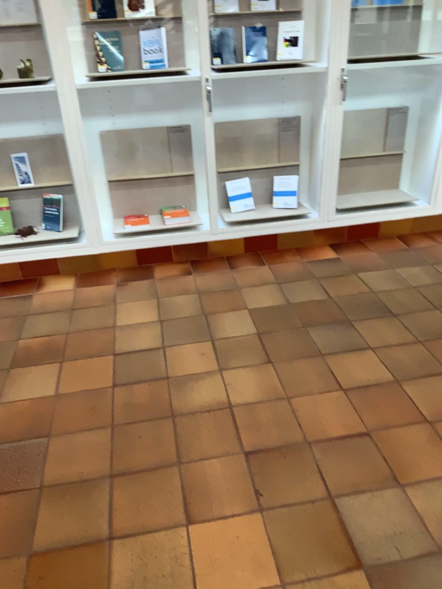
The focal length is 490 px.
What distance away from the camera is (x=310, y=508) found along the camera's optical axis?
1.61 metres

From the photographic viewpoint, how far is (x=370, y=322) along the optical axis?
2.54 m

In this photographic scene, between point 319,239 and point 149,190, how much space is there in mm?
1257

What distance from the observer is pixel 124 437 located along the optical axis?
75.6 inches

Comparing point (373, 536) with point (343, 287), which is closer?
point (373, 536)

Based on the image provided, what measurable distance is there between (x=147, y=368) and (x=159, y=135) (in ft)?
5.79

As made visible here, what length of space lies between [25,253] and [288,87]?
2.10 metres

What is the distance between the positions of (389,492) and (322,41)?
2.55 m

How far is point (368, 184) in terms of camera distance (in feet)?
12.2

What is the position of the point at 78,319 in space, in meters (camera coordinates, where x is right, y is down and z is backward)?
(-0.78, 0.17, -2.69)

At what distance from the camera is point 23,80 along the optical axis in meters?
2.98

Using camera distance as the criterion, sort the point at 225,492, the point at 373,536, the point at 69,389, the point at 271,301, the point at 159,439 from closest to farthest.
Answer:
1. the point at 373,536
2. the point at 225,492
3. the point at 159,439
4. the point at 69,389
5. the point at 271,301

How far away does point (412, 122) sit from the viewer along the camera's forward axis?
11.8ft

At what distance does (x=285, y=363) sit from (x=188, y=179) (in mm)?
1773

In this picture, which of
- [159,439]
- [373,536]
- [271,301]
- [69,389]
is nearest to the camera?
[373,536]

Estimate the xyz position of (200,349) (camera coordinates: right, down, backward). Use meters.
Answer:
(-0.10, 0.30, -2.41)

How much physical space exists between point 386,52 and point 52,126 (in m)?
2.29

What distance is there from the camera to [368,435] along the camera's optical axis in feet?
6.14

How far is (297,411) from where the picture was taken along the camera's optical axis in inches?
78.8

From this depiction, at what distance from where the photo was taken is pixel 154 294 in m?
2.90

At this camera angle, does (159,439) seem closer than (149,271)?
Yes

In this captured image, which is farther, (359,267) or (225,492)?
(359,267)

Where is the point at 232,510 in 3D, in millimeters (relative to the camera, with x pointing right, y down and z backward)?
(41, 736, -1617)
